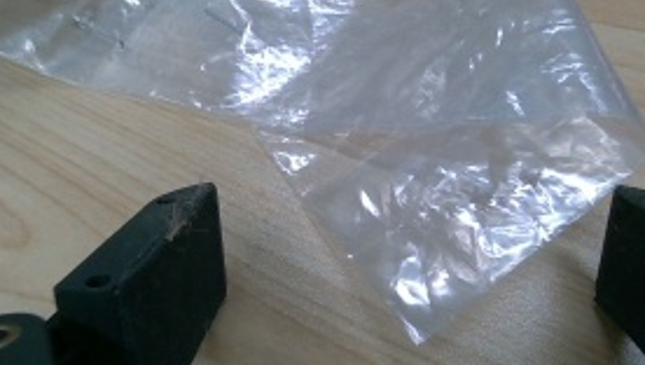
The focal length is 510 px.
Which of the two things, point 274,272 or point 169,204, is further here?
point 274,272

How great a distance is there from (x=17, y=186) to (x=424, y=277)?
0.303 feet

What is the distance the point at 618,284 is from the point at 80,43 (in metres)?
0.139

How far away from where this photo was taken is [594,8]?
0.136m

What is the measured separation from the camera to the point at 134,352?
0.206 feet

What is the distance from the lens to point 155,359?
6.8 cm

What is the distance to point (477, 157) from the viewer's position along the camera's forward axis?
4.48 inches

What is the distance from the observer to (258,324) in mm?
100

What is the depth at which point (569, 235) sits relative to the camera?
0.341 feet

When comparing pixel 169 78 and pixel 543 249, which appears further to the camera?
pixel 169 78

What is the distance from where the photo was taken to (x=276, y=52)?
0.442 ft

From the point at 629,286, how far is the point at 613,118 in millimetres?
56

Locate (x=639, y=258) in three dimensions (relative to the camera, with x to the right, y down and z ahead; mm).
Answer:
(50, 12, 75)

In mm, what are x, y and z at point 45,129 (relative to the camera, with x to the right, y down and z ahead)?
(-65, -12, 127)

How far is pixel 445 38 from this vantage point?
0.133m

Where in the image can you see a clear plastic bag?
(379, 118)

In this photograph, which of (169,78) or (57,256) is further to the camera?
(169,78)
